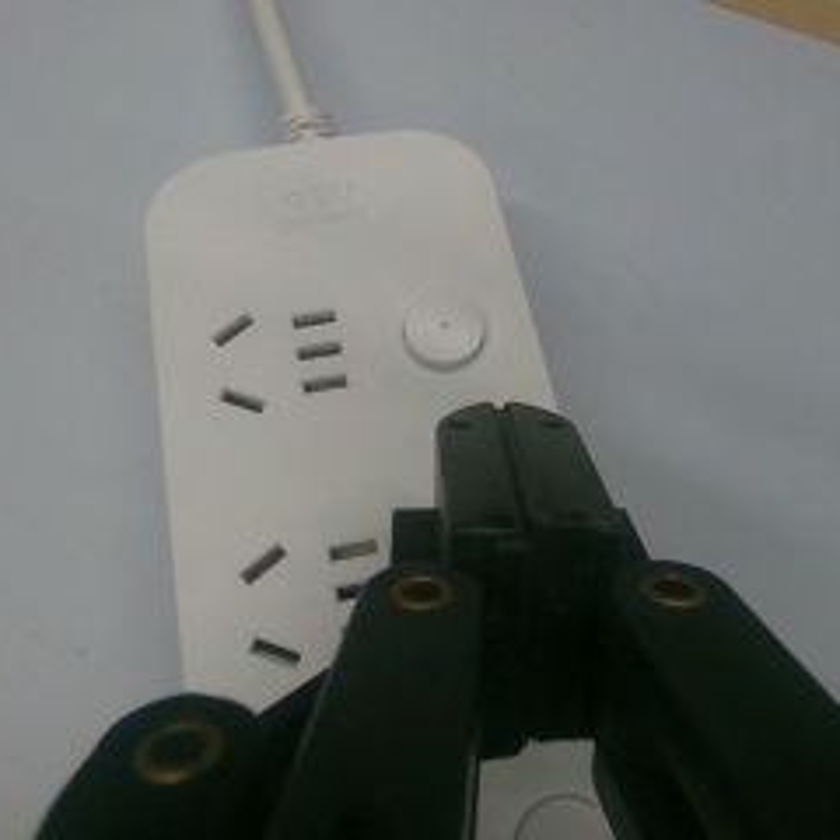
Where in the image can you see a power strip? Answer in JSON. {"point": [351, 393]}
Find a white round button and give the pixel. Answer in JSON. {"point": [446, 334]}
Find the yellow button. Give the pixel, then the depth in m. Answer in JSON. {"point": null, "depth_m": null}
